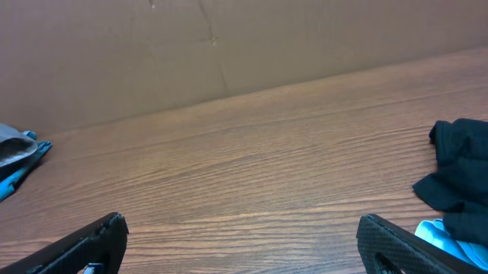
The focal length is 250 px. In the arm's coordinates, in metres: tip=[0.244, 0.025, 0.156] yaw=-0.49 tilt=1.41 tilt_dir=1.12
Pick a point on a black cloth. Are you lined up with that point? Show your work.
Black cloth: at (451, 189)
Going straight down, the gripper lands: below the image
Offset right in the image ≈ 0.189 m
Offset up in the image ≈ 0.124 m
Image right, in the arm's axes = (cos(yaw), sin(yaw)) = (cos(-0.49), sin(-0.49)) = (0.882, -0.471)
Image up, in the arm's axes = (-sin(yaw), cos(yaw)) = (0.471, 0.882)
Move = offset right · image right + offset up · image up = 0.189 · (0.882, -0.471) + 0.124 · (0.471, 0.882) = (0.225, 0.020) m
Goal = tip + move = (0.244, 0.025) + (0.225, 0.020) = (0.469, 0.045) m
Distance to move = √(0.225² + 0.020²) = 0.226 m
Lined up (within 0.02 m)? 0.226 ≥ 0.02, so no
